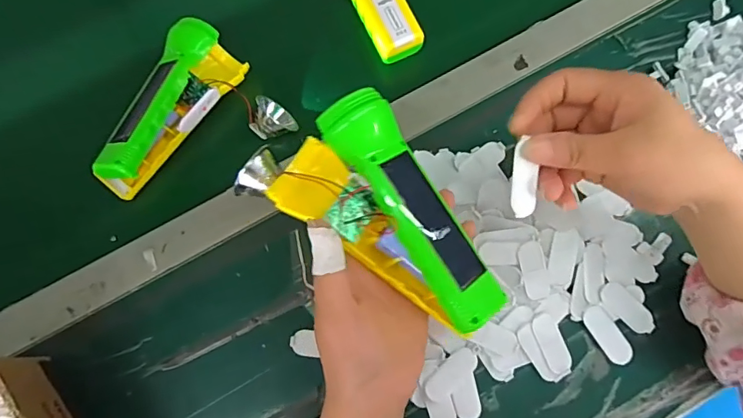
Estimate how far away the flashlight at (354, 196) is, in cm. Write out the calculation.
Endpoints: (262, 148), (504, 306)
Real span ≈ 18.4 cm
Apparent span = √((504 − 262)² + (306 − 148)²) = 289 px
Focal length ≈ 480 px
Distance from the camera = focal length × real span ÷ apparent span = 480 × 18.4 ÷ 289 = 30.6 cm
